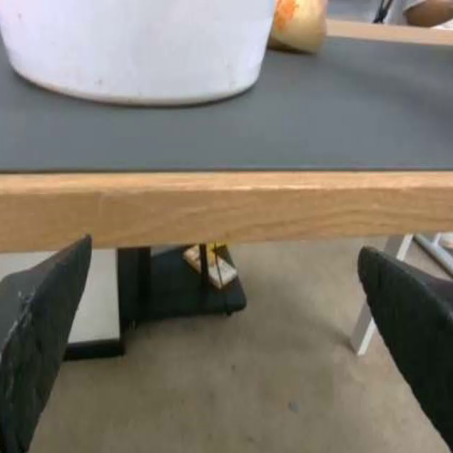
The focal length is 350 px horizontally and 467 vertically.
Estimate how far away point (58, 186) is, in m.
0.153
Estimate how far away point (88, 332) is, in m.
1.059
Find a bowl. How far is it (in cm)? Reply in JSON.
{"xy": [140, 50], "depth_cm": 19.3}
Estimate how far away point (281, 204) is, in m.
0.171
